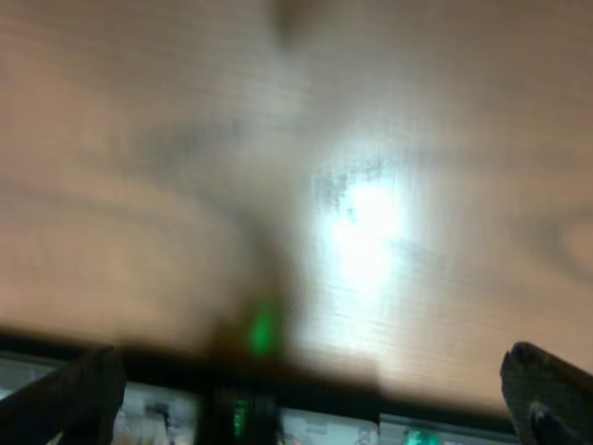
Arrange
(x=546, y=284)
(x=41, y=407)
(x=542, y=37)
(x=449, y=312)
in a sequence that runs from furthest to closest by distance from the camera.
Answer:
1. (x=449, y=312)
2. (x=546, y=284)
3. (x=542, y=37)
4. (x=41, y=407)

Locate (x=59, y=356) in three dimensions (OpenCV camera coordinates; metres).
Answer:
(-0.185, 0.105, 0.320)

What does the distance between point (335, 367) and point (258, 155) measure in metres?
0.171

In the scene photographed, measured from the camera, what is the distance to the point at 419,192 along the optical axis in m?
0.195

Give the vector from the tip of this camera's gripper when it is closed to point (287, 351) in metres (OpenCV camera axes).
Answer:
(-0.010, 0.057, 0.188)

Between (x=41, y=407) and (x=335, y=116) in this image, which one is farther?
(x=335, y=116)

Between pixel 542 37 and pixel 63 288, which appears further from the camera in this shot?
pixel 63 288

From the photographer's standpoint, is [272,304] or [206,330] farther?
[206,330]

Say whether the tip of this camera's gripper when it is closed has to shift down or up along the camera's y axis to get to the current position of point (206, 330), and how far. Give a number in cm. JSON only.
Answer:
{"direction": "down", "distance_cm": 4.1}

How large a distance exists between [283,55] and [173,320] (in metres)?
0.195

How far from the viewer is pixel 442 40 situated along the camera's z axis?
154 millimetres

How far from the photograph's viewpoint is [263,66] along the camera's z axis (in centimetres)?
17.0

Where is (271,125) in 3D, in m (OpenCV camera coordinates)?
(-0.011, -0.045, 0.186)

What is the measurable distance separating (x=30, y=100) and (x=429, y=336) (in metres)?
0.257

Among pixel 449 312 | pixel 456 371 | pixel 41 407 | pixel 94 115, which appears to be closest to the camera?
pixel 41 407

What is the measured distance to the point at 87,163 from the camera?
0.213 m

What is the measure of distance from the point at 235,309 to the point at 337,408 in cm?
11.5

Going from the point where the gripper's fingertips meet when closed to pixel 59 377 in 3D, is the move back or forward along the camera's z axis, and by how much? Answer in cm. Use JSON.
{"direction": "back", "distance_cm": 1.9}

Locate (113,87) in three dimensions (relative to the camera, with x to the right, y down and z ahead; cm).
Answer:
(-8.3, -6.2, 18.6)

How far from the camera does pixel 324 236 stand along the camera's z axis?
219 millimetres

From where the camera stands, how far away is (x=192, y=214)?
0.732ft

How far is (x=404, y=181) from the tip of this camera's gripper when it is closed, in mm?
121

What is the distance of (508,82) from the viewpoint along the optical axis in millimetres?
159

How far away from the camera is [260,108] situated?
0.595ft

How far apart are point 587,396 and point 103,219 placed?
0.769 feet

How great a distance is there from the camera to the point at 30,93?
0.193 metres

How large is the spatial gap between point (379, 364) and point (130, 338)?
0.182 metres
